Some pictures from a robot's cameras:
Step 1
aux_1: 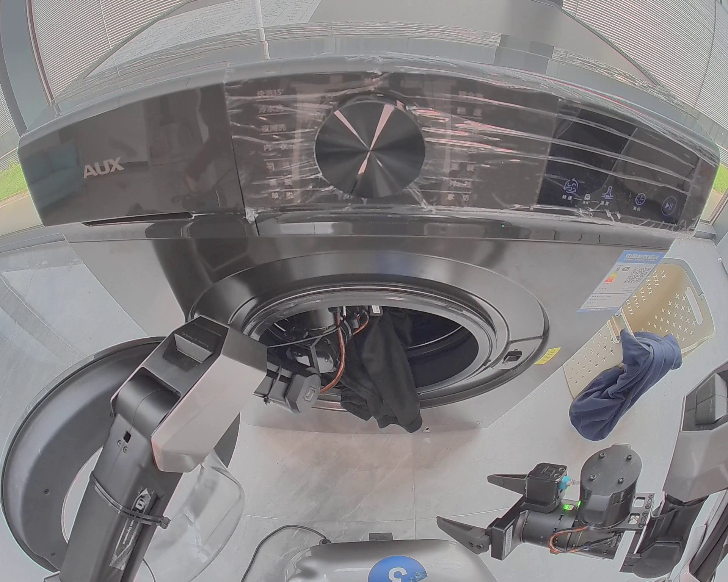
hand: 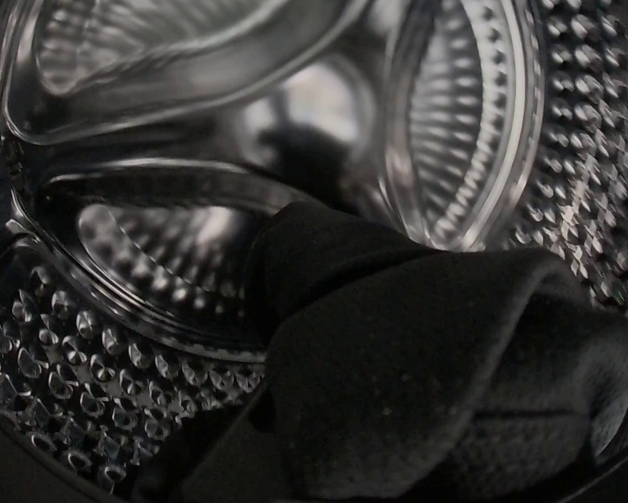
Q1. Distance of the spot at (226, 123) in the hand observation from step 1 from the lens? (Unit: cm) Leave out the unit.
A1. 13.7

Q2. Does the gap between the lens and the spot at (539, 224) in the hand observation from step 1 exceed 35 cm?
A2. no

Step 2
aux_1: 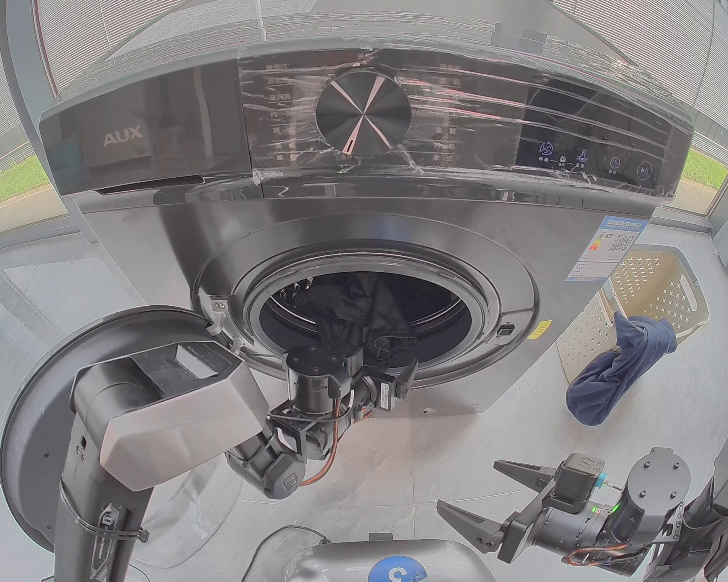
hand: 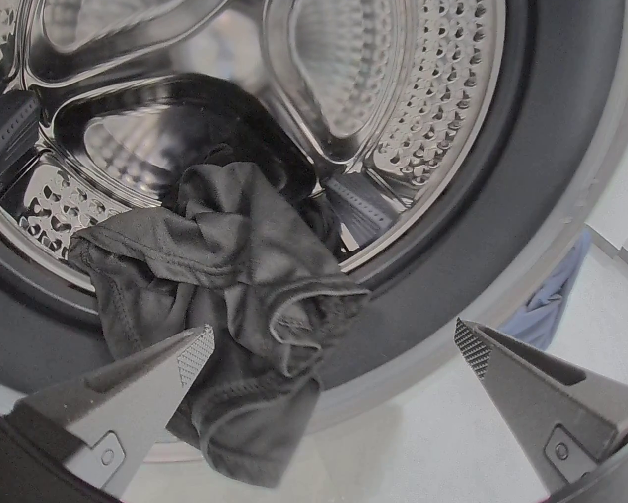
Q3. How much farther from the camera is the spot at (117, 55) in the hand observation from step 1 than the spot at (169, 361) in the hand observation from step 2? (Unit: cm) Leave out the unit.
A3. 3.6

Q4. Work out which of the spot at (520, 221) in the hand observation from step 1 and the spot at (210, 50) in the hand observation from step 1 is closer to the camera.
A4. spot at (210, 50) in the hand observation from step 1

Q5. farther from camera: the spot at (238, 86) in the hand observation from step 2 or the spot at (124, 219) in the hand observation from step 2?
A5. spot at (238, 86) in the hand observation from step 2

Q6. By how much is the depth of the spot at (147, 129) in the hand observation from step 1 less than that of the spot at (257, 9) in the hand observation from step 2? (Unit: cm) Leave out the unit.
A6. 4.8

